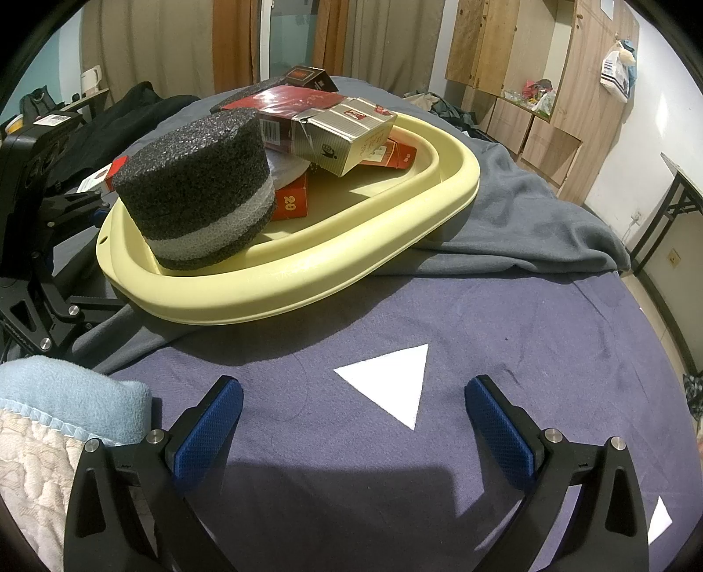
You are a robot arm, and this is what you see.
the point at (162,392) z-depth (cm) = 9.4
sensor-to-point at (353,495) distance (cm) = 7.5
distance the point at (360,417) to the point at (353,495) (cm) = 3.1
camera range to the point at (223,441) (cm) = 7.7
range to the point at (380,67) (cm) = 75.5
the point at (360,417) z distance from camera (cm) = 9.4
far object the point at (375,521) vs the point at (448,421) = point at (448,421)
